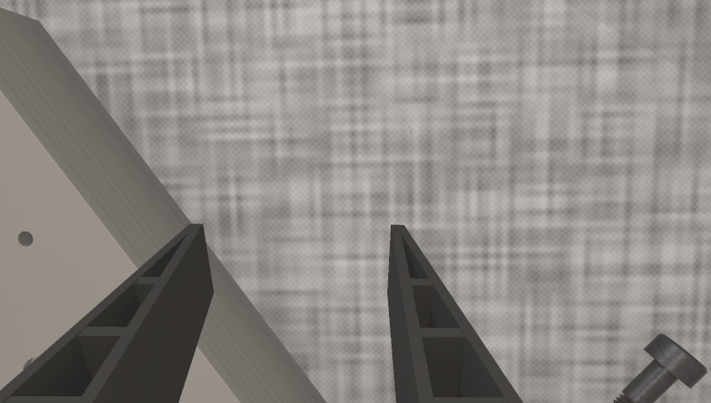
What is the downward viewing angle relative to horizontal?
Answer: 82 deg
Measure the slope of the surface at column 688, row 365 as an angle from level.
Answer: 11 deg
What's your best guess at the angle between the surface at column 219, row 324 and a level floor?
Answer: 90 deg
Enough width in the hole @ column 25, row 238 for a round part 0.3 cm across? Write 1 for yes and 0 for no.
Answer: 1
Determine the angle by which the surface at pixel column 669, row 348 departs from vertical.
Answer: 31 deg
